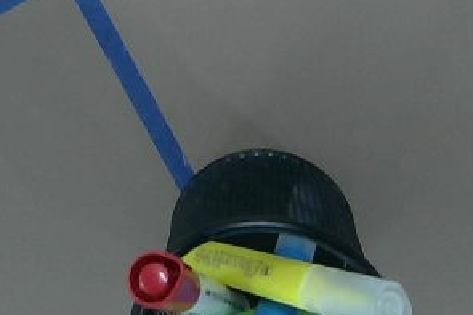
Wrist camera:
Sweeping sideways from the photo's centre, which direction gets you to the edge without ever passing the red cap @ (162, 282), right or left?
right
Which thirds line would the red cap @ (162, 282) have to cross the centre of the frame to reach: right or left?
right
